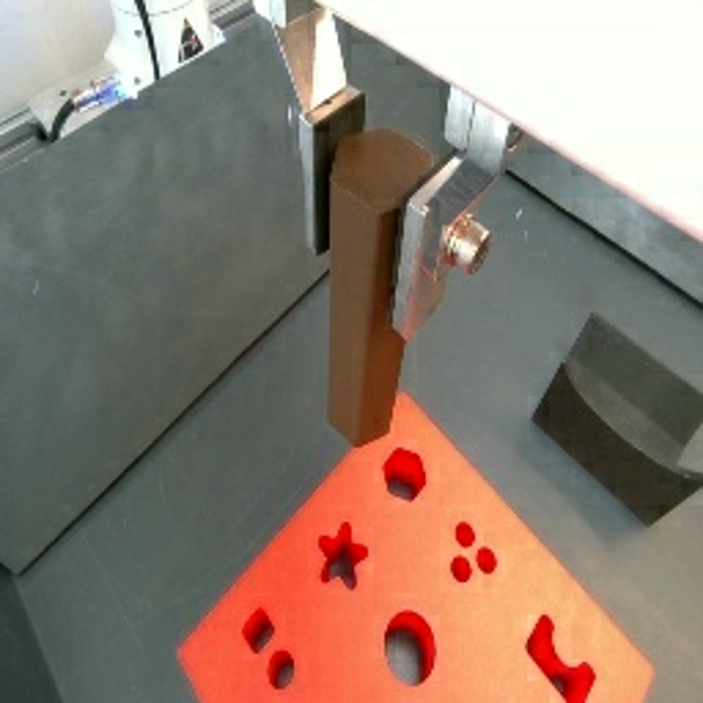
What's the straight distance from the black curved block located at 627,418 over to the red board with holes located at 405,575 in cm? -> Best guess: 26.3 centimetres.
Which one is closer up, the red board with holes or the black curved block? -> Looks like the red board with holes.
